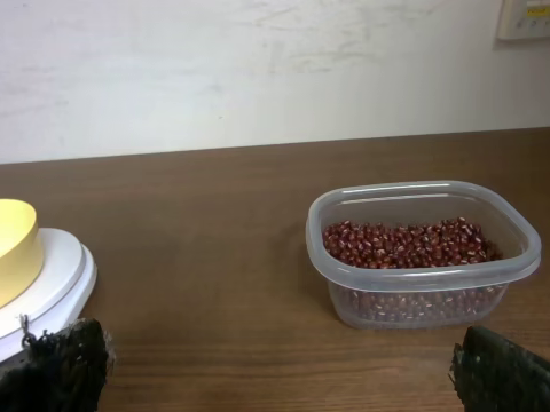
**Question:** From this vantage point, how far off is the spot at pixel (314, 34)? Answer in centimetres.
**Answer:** 53 cm.

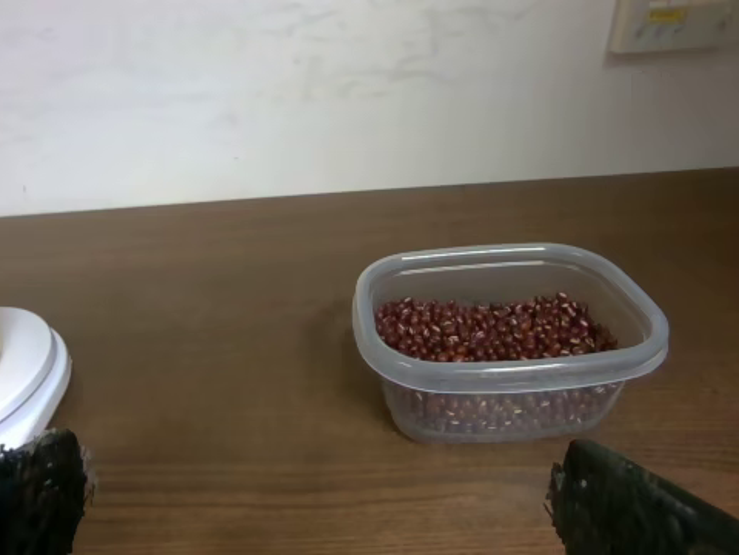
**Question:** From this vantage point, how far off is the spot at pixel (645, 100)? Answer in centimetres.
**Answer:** 59 cm.

